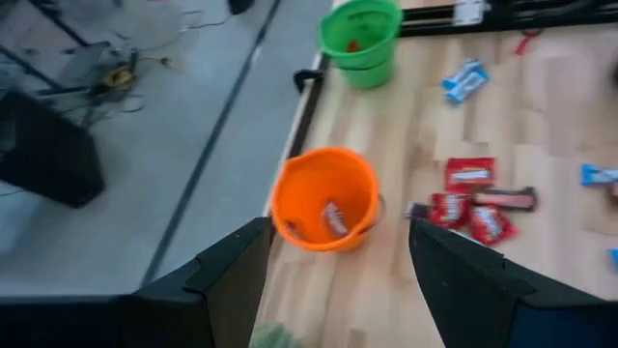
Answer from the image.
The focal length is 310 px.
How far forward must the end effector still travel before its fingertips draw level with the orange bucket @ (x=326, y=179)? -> around 42.7 centimetres
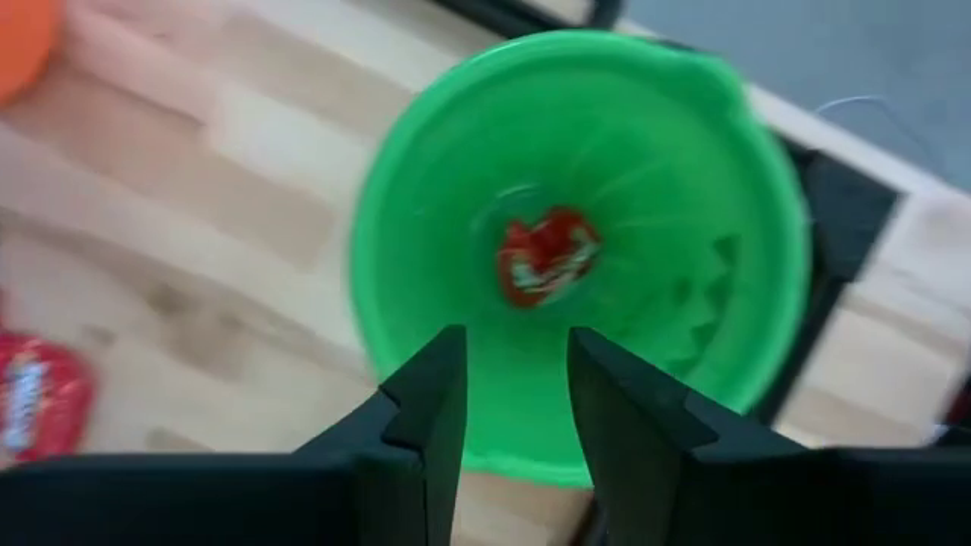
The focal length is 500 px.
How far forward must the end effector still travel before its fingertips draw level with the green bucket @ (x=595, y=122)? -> around 14.4 centimetres
